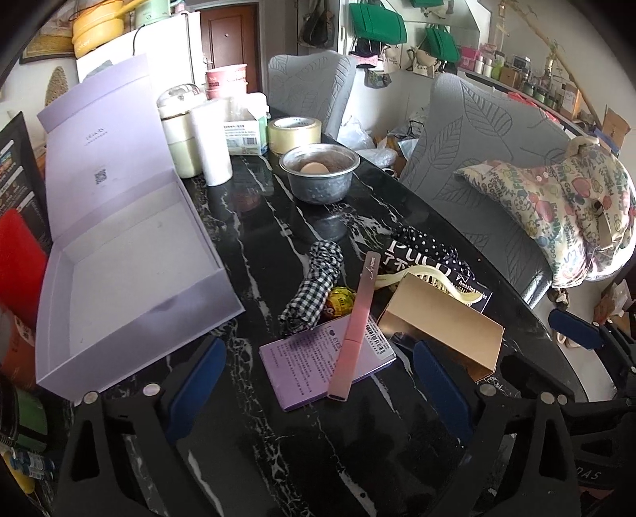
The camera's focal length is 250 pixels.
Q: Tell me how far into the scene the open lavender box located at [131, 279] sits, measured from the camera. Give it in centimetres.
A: 21.8cm.
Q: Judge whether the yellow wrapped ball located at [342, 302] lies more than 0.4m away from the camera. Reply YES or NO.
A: NO.
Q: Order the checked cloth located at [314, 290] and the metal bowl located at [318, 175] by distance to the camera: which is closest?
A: The checked cloth.
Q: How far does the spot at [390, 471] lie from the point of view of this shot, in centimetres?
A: 12.2cm.
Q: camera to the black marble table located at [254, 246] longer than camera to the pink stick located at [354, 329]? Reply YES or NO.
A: YES.
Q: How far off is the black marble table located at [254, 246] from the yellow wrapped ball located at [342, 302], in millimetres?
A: 123mm.
